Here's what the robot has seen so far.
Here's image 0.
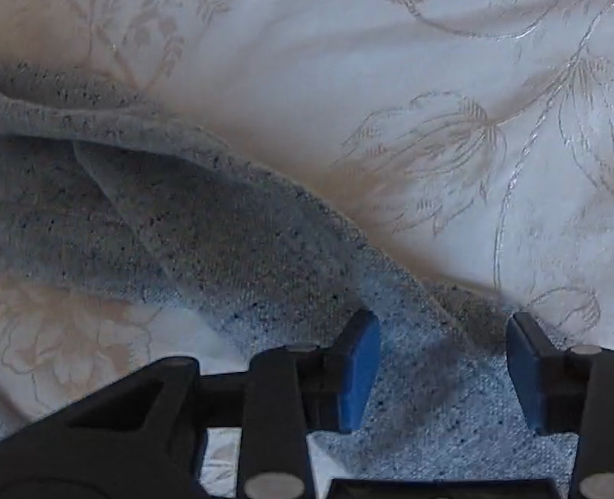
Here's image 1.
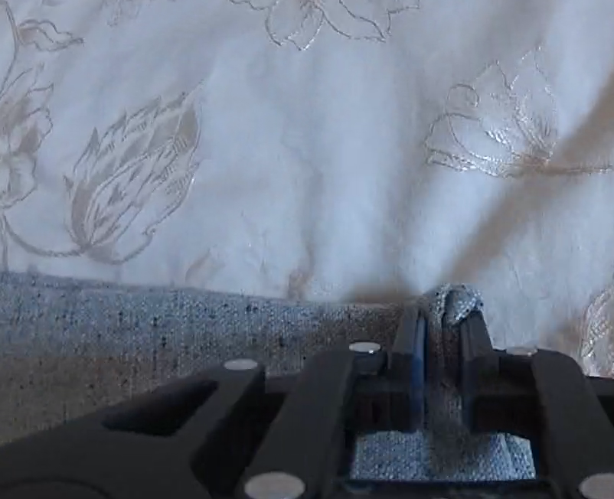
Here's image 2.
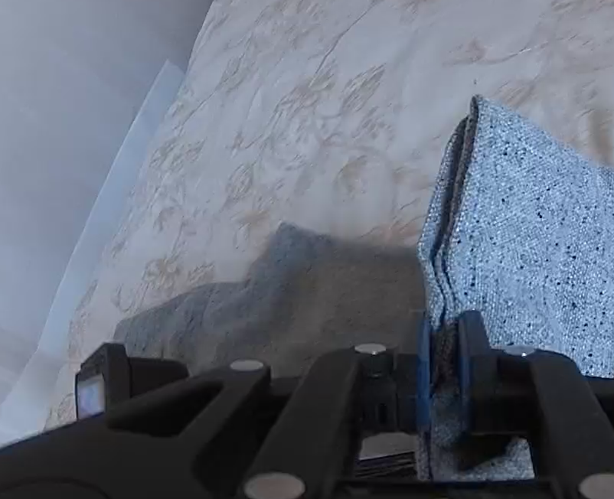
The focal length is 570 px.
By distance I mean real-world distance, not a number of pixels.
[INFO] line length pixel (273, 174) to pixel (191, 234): 0.153m
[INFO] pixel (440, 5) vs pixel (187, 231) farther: pixel (187, 231)
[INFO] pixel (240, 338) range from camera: 0.530m
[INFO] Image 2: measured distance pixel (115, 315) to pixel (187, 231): 0.182m
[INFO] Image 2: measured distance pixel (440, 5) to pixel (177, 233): 0.438m
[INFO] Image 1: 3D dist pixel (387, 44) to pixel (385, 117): 0.029m
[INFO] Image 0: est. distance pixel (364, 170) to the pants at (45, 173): 0.125m
